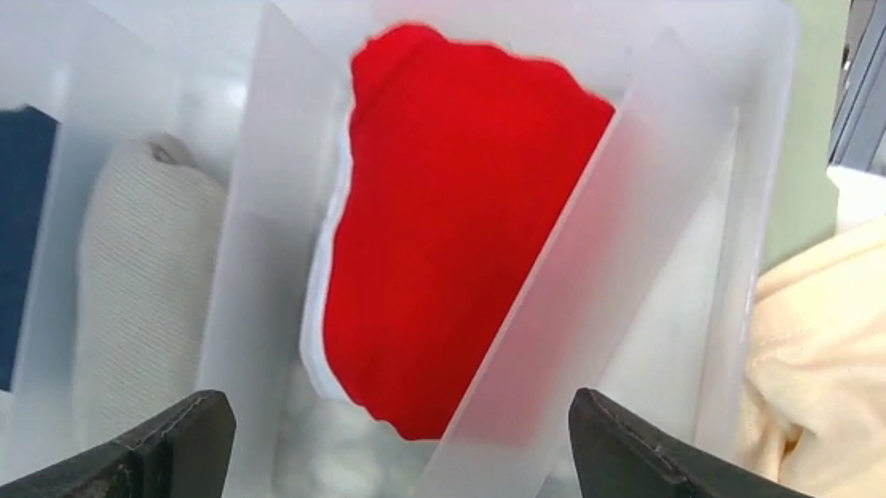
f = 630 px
If the camera stays put, does the garment at (x=155, y=213) need to go right or left to end up horizontally centred?
1. left
2. right
2. right
If the camera-carrying gripper advances 2 inches, do the fingertips stop short of the point even with the garment at (x=155, y=213)?
1. No
2. Yes
2. Yes
